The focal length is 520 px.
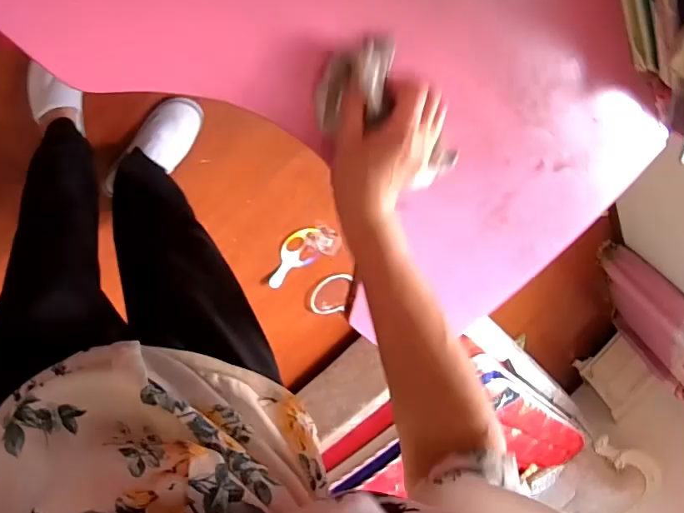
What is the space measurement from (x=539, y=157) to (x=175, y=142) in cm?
73.3

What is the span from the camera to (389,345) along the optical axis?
1.340 feet

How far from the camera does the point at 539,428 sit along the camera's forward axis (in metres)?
1.946

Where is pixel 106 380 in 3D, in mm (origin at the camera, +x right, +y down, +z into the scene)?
(-188, 105, 381)

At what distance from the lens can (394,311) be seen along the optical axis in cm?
41.0

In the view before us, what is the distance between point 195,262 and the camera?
70.9cm

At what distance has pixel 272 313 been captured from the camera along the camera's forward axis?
1498 mm

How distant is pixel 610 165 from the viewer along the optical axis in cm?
64.3

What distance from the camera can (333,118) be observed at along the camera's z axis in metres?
0.413

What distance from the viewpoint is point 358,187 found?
16.13 inches

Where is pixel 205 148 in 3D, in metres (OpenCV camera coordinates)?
(-0.298, -0.239, 1.085)

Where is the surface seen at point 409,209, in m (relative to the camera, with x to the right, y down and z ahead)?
(0.072, -0.048, 0.532)

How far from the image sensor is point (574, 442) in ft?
8.214

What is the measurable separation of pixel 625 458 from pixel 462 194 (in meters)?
2.906
